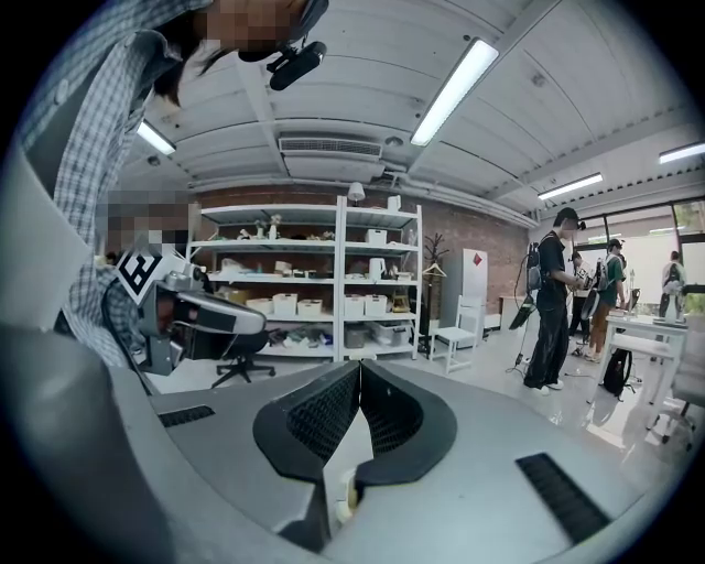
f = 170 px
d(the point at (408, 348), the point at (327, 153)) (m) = 2.8
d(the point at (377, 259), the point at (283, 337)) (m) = 1.6
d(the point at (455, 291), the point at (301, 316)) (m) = 2.2
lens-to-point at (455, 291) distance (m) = 2.3
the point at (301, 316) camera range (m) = 1.8
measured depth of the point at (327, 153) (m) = 1.9
